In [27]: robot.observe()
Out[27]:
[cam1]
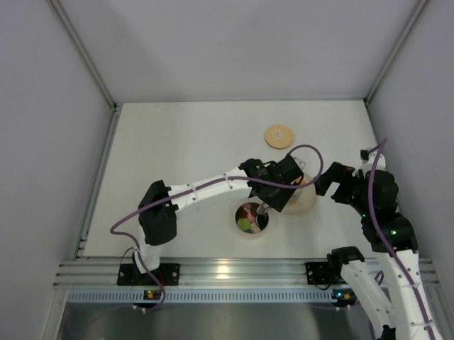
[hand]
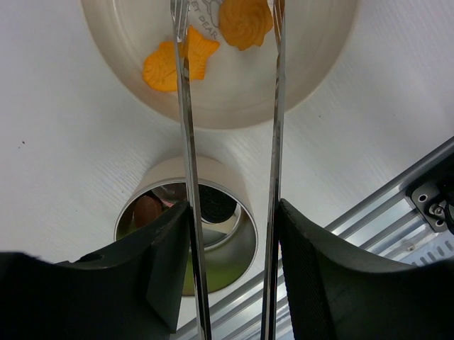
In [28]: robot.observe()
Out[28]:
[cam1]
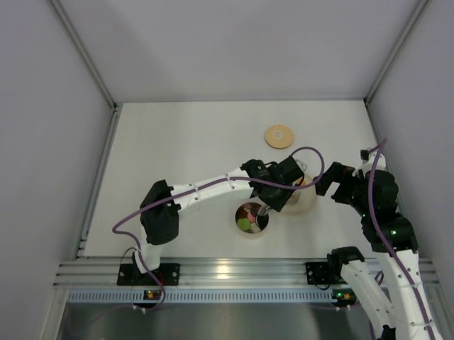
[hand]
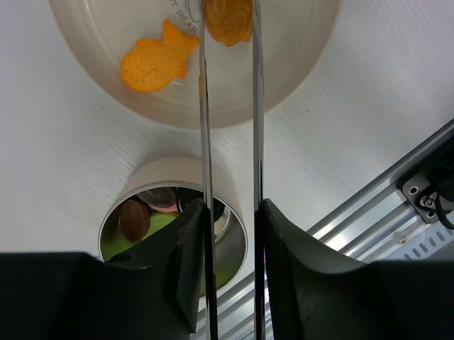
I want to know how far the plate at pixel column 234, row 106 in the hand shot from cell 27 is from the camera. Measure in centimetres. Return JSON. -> {"estimate_cm": 23.9}
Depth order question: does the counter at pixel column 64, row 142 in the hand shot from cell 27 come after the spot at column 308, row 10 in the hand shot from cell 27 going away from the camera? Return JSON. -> {"estimate": true}
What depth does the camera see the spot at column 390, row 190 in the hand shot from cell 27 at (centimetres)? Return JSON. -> {"estimate_cm": 28.6}
